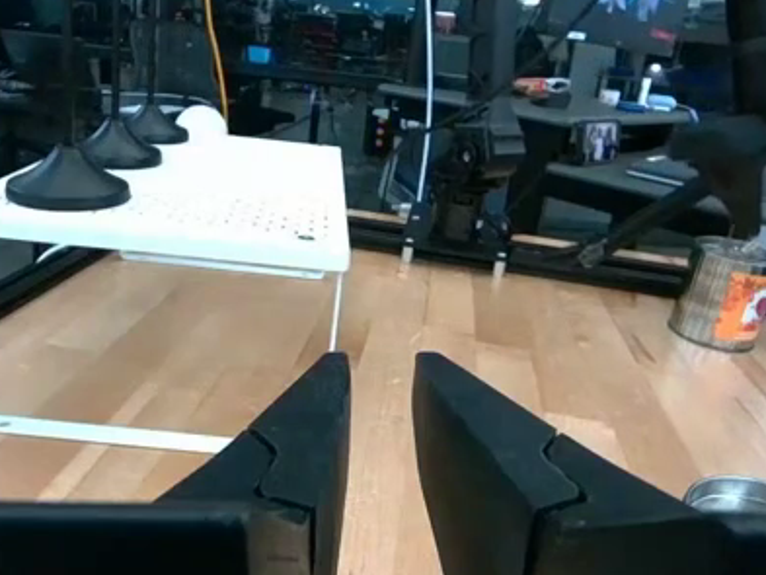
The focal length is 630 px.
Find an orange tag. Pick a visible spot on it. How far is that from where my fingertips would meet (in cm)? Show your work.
Where the fingertips would meet: at (377, 379), depth ~ 11.0 cm
Orange tag: at (749, 291), depth ~ 56.6 cm
Ahead = object depth - fingertip depth = 56.6 - 11.0 = 45.6 cm
Right of the fingertips ~ 37.9 cm
Down from the fingertips ~ 0.1 cm
Distance = sqrt(ahead**2 + right**2 + down**2) = sqrt(45.6**2 + 37.9**2 + 0.1**2) = 59.3 cm
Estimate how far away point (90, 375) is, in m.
0.441
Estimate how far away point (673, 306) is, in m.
0.682
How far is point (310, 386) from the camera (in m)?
0.089
